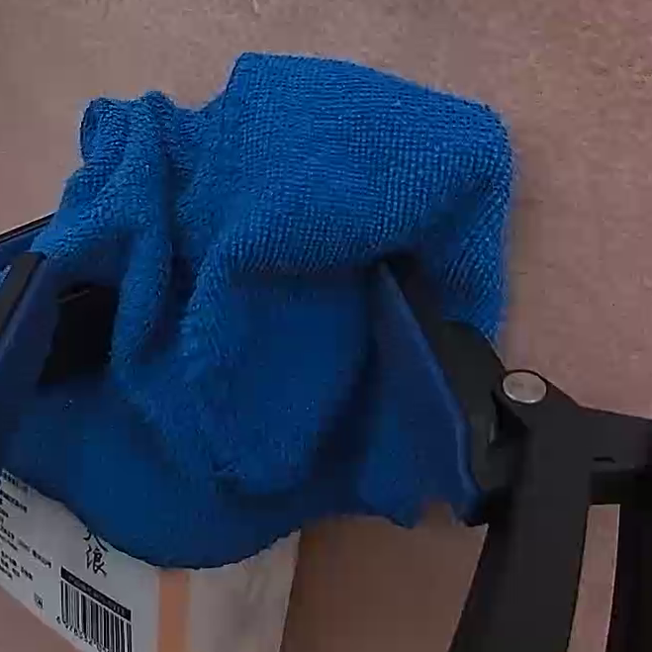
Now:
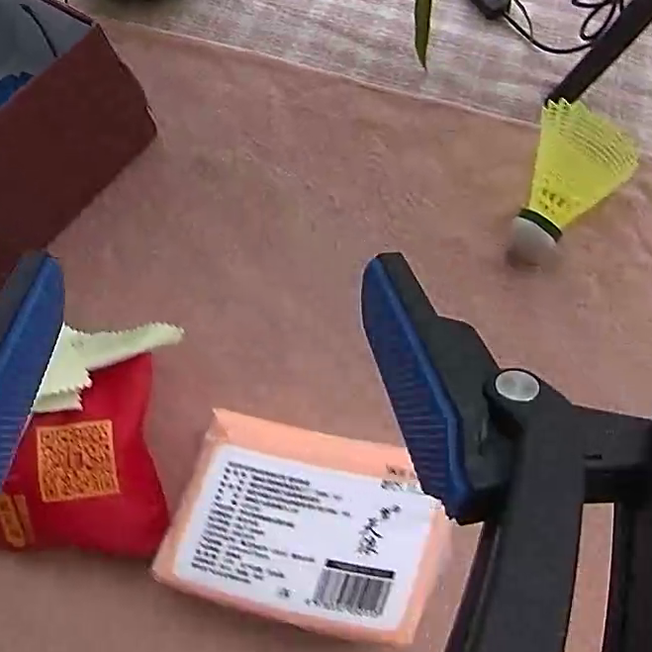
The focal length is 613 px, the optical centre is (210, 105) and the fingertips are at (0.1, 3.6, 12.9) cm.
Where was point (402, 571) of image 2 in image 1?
[138, 612]
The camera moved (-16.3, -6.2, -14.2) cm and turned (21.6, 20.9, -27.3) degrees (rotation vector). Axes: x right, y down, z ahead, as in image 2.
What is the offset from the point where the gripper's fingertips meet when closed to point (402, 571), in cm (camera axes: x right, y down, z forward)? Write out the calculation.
Same point in image 1: (138, 612)
Lens distortion: too large to triangulate
Depth by eye ≈ 17.5 cm
Right of the camera ≈ 7.3 cm
Down from the camera ≈ 17.8 cm
From the fingertips = (right, down, depth) - fingertips = (7.3, 17.8, 17.5) - (0.1, 3.6, 12.9) = (7.2, 14.2, 4.6) cm
Between the fingers? no
